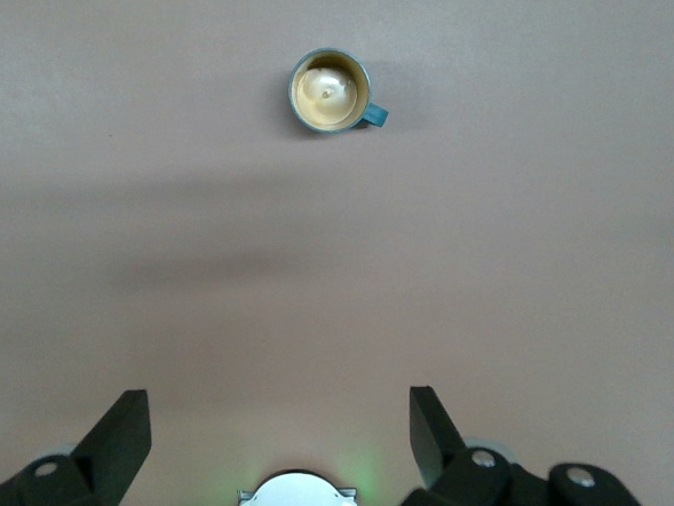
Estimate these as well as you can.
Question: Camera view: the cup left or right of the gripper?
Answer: Right

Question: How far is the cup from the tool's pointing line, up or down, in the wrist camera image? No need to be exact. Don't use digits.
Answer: Up one hundred eighty-nine millimetres

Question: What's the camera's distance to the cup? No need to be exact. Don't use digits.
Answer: Five hundred thirty-two millimetres

